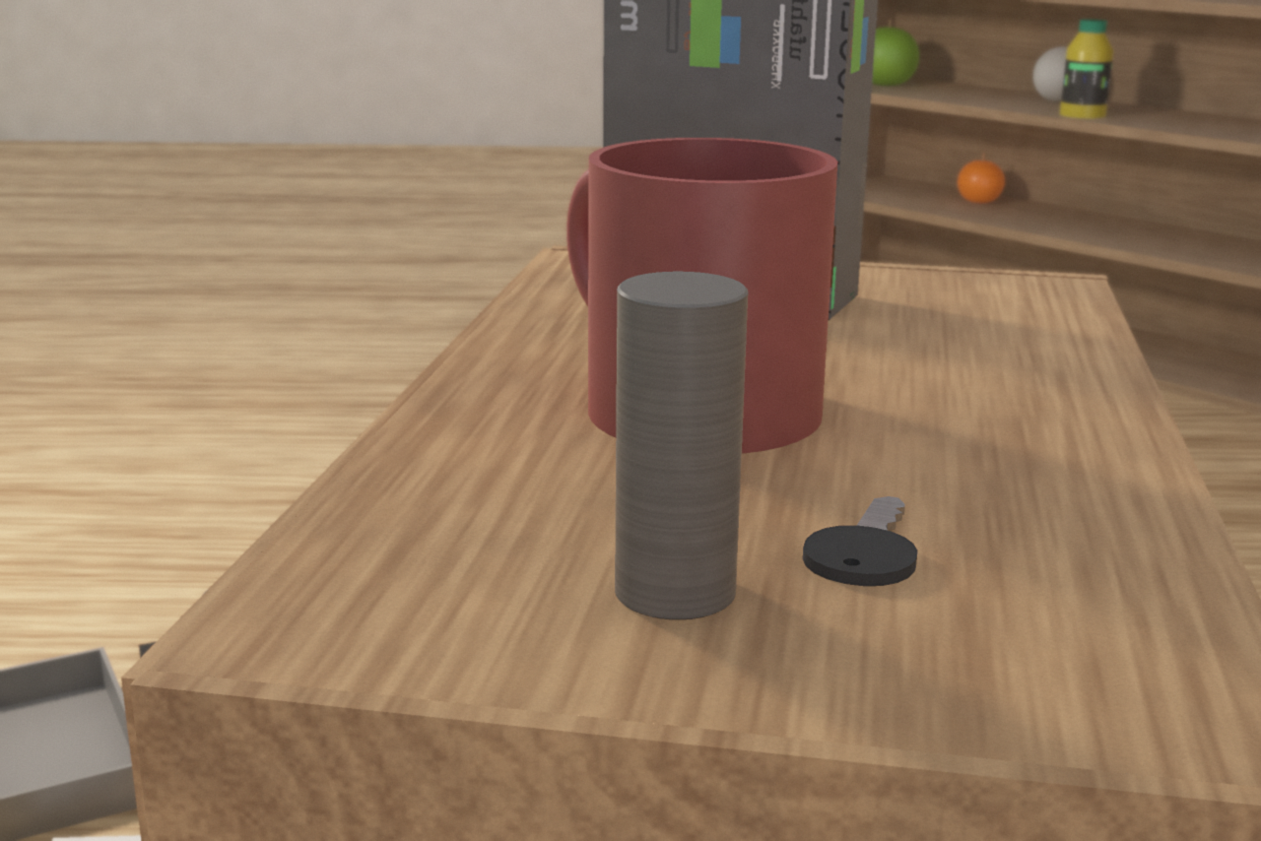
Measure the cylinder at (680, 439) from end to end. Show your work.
Real size ≈ 7.5 cm
Opposite edges: (679, 619), (682, 272)
Size in the image = sqrt((682 - 679)^2 + (619 - 272)^2) = 347 px
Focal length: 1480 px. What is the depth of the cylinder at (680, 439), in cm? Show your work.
Distance = focal length * real size / size in the image = 1480 * 7.5 / 347 = 32.0 cm
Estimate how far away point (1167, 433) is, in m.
0.434
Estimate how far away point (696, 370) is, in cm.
30.2
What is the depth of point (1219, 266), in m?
1.650
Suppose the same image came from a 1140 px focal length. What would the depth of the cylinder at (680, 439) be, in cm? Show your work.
Distance = focal length * real size / size in the image = 1140 * 7.5 / 347 = 24.6 cm
